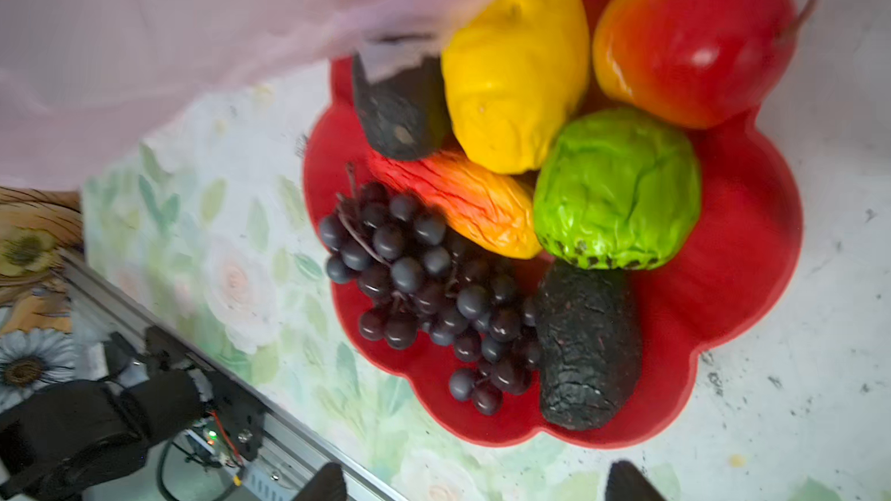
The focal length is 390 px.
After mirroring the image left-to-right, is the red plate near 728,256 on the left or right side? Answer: left
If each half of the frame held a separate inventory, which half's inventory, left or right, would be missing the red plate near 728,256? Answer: left
